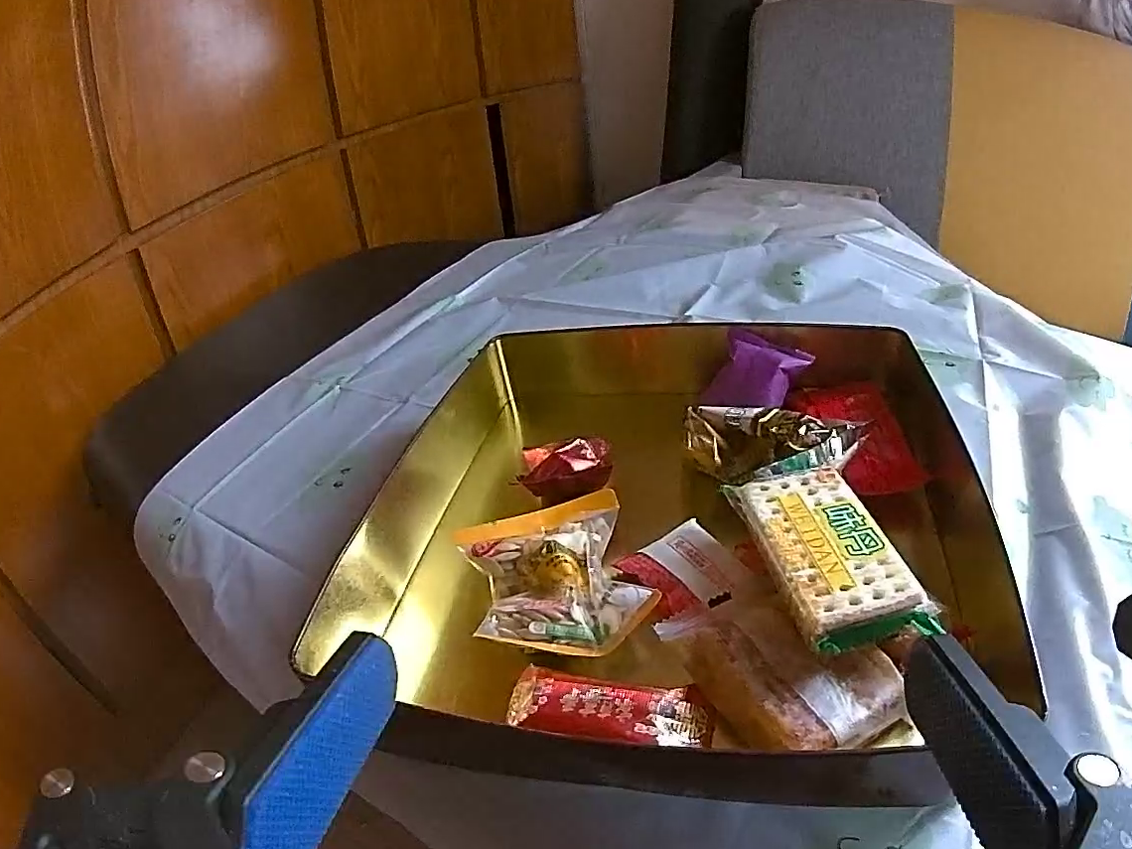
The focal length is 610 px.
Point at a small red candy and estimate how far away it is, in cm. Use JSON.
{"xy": [568, 465], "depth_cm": 31.2}
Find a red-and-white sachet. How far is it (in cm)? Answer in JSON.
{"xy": [680, 564], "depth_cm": 26.3}
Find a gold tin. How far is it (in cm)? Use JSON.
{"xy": [417, 519], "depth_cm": 30.6}
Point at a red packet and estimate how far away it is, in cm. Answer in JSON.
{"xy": [877, 439], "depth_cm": 32.7}
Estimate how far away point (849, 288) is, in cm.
52.2
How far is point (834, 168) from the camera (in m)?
0.954
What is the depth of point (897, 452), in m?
0.317
